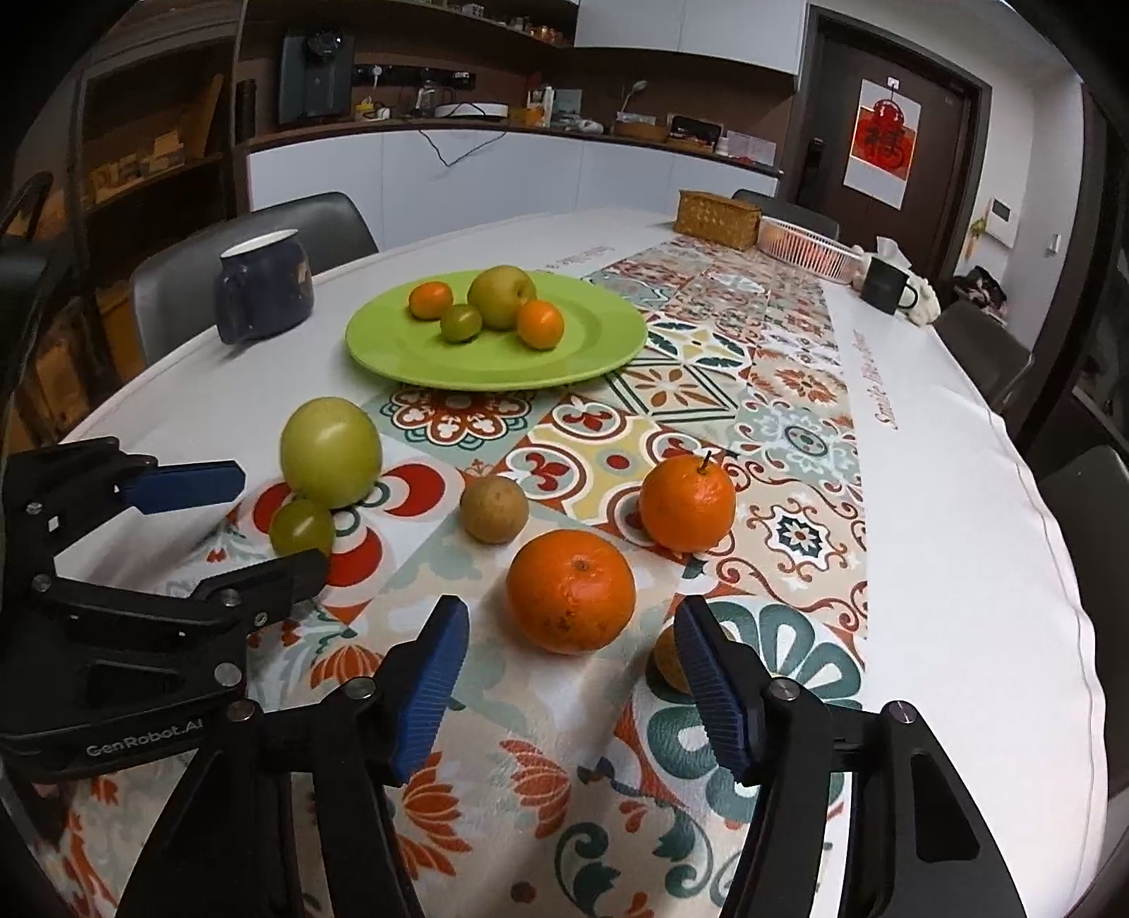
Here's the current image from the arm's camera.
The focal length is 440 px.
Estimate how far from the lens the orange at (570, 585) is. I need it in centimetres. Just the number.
12
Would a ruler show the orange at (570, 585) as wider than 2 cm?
yes
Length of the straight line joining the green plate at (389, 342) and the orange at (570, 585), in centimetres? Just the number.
23
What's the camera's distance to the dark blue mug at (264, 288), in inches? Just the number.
11
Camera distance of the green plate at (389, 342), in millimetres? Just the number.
270
